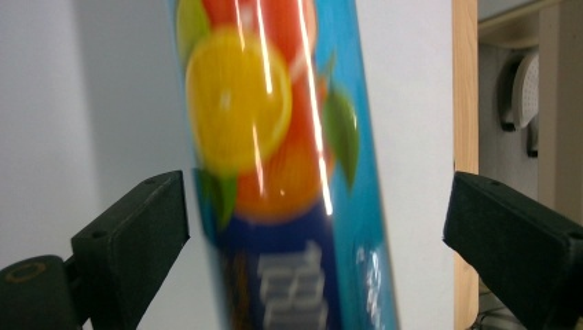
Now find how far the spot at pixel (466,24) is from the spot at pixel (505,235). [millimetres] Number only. 434
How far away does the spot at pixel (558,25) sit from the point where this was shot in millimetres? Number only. 989
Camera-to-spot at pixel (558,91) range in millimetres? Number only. 1023
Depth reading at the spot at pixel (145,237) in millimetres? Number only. 71
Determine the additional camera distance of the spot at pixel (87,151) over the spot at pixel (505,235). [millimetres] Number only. 106
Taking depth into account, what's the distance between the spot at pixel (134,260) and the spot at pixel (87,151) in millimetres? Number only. 147
